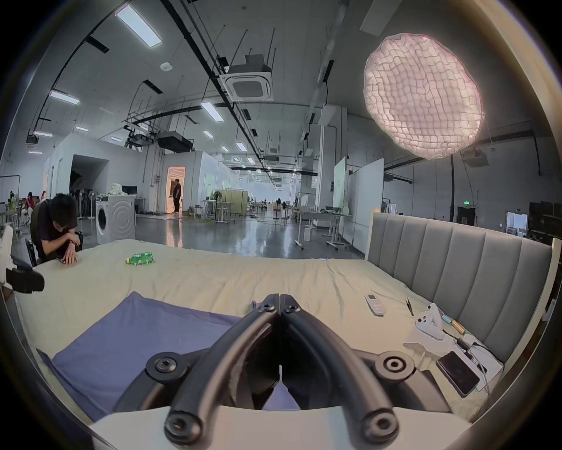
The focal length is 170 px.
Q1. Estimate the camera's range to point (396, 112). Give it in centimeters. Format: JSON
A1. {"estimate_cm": 76.6}

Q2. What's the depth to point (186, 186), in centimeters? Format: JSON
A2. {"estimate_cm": 645.2}

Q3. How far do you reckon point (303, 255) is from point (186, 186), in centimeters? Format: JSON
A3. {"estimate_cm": 620.2}

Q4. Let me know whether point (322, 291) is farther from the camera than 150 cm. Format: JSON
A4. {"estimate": false}

